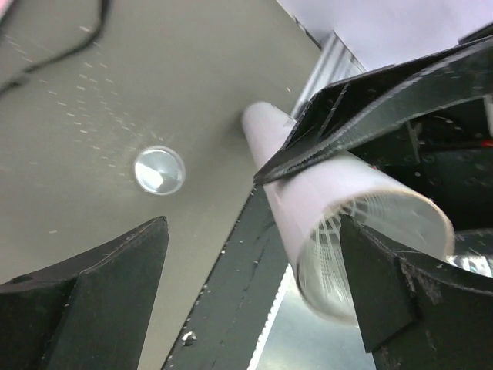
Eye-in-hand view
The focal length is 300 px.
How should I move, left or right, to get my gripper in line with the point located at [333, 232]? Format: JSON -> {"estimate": "right"}
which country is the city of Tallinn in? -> Estonia
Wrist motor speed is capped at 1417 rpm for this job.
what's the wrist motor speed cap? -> The wrist motor is capped at 1417 rpm.
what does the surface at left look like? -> plain, greyish, with small light reflections
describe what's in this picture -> Dark gripper fingers are around a pale, hollow object with a ribbed open end, above a greyish surface with a small shiny round spot and a dark cord at the upper left.
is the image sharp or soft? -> soft, a bit blurry
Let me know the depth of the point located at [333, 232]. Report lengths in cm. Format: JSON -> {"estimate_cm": 14.8}
